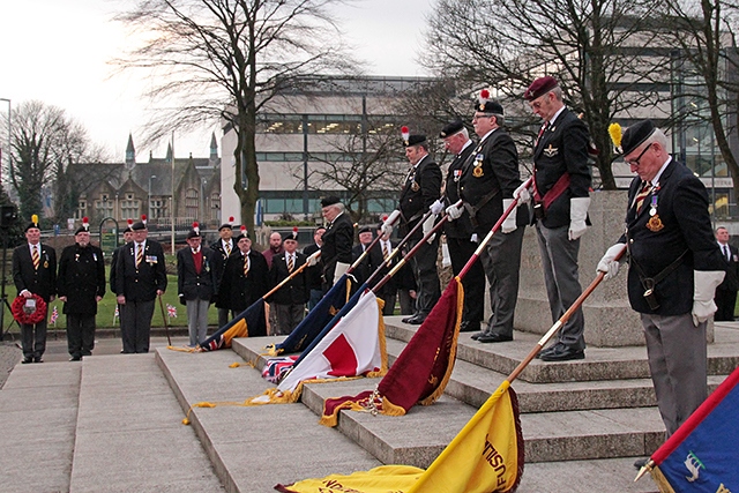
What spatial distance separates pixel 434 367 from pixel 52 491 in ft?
9.20

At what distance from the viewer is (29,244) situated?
14.3m

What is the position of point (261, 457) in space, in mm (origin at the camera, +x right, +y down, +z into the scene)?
(-712, 1393, 6070)

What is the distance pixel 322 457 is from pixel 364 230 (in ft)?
29.0

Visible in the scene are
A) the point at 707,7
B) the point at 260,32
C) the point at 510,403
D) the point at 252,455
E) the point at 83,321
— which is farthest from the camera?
the point at 260,32

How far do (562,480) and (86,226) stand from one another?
1125 centimetres

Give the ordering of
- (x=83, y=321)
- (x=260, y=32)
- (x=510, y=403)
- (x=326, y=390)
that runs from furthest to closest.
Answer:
(x=260, y=32) > (x=83, y=321) > (x=326, y=390) > (x=510, y=403)

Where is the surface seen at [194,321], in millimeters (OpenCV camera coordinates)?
(-2690, 1154, 14164)

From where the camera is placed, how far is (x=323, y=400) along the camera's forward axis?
7.34m

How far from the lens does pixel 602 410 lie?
21.2 ft

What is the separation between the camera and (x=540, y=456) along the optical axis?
18.7 feet

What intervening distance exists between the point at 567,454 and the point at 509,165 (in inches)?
117

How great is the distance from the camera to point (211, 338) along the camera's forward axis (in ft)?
40.9

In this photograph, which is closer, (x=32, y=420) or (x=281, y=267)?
(x=32, y=420)

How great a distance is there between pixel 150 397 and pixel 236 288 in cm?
528

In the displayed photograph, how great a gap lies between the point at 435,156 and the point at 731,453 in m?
32.7

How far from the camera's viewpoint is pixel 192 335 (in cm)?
1416

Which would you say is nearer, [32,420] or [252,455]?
[252,455]

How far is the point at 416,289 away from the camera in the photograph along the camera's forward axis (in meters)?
15.3

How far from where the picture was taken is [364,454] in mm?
6121

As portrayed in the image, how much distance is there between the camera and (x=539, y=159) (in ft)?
23.4

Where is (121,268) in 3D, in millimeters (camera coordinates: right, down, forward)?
(-3658, 324, 13602)

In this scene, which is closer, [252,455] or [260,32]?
[252,455]
